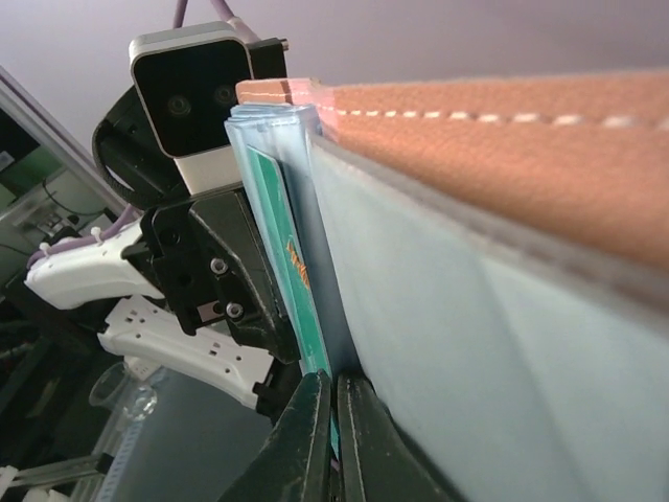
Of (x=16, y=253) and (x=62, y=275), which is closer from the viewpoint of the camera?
(x=62, y=275)

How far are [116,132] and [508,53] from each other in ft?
1.631

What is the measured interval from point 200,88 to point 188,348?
36.6cm

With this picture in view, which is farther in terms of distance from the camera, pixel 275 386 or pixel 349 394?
pixel 275 386

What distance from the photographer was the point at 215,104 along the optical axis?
15.4cm

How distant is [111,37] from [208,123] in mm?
523

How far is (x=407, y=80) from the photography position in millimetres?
557

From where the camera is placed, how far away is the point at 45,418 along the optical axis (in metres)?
2.778

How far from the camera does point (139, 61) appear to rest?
0.137m

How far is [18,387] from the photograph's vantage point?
2.986m

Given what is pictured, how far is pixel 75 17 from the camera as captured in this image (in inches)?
21.19

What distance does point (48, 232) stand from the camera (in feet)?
2.684

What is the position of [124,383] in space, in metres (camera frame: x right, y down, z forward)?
(-0.404, 0.264, 0.797)

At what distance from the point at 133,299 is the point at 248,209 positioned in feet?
1.252

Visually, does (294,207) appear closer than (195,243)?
Yes

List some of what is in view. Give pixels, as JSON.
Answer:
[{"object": "green card", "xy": [280, 241]}]

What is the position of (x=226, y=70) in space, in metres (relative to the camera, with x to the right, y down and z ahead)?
(-0.038, -0.064, 0.148)

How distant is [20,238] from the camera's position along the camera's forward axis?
31.12 inches
